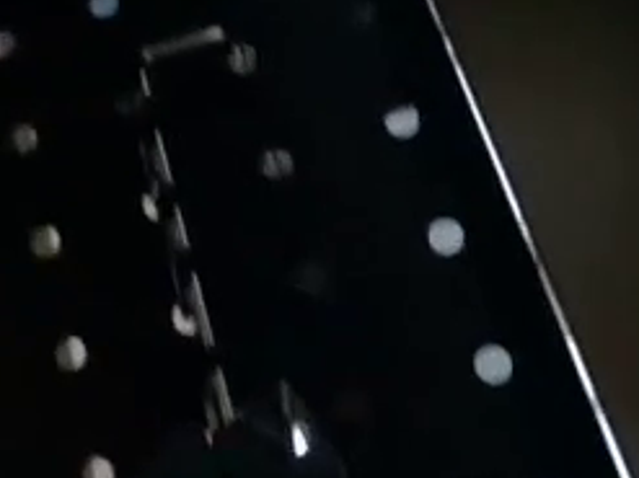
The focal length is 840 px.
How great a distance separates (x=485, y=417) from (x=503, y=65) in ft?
0.29

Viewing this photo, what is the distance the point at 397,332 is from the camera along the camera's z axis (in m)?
0.21

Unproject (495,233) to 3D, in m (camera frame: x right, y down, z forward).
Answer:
(0.039, -0.001, 0.212)

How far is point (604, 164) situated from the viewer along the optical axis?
0.22 meters

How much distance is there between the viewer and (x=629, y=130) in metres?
0.22

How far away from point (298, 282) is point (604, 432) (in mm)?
74

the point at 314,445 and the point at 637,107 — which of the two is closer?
the point at 314,445

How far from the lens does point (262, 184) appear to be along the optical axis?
8.64 inches

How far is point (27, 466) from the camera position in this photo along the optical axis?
20.0 centimetres

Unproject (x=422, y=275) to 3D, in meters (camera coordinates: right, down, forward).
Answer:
(0.023, 0.009, 0.210)

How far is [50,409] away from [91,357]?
0.02 m

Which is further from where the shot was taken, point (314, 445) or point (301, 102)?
point (301, 102)

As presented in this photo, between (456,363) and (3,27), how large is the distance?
0.513 feet

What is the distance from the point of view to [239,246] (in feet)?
0.70

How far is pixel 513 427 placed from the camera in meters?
0.20

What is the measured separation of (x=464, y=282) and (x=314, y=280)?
0.03 metres

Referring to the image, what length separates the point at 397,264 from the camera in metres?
0.21

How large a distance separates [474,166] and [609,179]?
0.098 ft

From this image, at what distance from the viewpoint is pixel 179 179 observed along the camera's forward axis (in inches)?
8.70

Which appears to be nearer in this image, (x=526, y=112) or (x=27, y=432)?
(x=27, y=432)

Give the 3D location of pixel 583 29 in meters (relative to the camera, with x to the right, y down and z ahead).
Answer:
(0.061, -0.050, 0.228)
